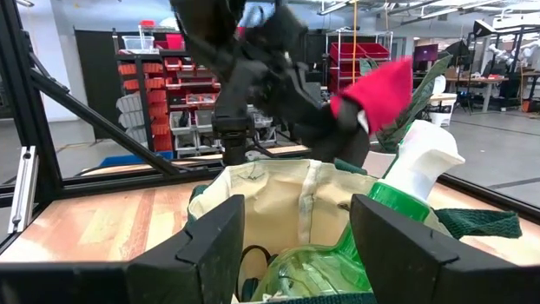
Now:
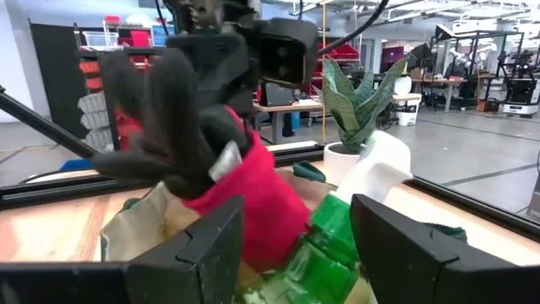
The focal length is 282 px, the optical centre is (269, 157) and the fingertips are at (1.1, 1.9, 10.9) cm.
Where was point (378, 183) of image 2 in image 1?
[427, 170]
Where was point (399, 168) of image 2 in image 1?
[451, 154]
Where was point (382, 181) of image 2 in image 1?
[431, 168]
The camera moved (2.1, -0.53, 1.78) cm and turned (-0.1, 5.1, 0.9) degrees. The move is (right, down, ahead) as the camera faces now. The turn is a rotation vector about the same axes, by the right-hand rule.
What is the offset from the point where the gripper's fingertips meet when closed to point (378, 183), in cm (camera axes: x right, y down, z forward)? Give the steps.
In image 1: (427, 170)
Lens distortion: small, but the shift is too small to rely on once the turn is undone
Depth ≈ 15.7 cm
Right of the camera = (x − centre x) × depth ÷ focal length = (378 − 269) × 15.7 ÷ 282 = 6.1 cm
Down from the camera = (y − centre y) × depth ÷ focal length = (183 − 157) × 15.7 ÷ 282 = 1.4 cm
Offset = (right, down, depth) − fingertips = (6.1, 1.4, 15.7) − (1.1, 1.9, 10.9) = (5.0, -0.5, 4.8) cm
If I closed now, would that point be between the fingertips? no
